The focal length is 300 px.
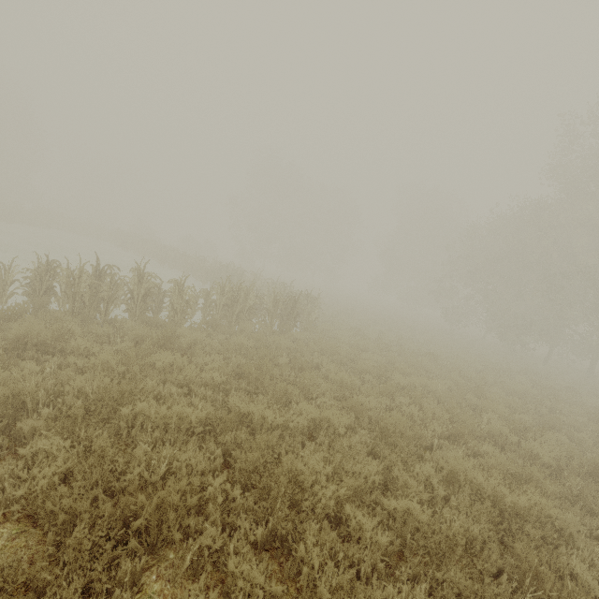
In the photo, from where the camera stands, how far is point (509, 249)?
24.2m

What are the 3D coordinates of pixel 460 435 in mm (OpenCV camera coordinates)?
(3321, 2801, 6160)

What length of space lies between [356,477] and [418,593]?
1483 millimetres

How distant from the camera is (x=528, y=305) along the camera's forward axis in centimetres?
2455

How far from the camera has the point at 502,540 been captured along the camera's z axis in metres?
4.27

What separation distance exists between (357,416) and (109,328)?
615 cm

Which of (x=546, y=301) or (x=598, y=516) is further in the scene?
(x=546, y=301)

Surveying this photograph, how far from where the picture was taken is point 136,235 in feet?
102

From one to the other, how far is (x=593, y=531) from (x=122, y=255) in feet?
103

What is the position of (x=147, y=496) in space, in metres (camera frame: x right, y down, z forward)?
(-1.58, 2.04, 3.10)

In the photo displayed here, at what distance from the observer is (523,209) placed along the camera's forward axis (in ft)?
73.2

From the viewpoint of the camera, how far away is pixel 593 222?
19047mm

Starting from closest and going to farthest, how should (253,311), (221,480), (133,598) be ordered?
(133,598), (221,480), (253,311)

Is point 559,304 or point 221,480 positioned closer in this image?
point 221,480

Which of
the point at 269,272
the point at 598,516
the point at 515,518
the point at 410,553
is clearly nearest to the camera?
the point at 410,553

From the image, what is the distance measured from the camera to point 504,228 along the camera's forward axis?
24.2 metres

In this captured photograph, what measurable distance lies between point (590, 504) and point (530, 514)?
6.53 feet

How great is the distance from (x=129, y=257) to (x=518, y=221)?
33.7 m

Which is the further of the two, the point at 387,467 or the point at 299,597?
the point at 387,467

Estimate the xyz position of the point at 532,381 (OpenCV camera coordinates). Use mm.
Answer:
(10478, 3689, 13492)
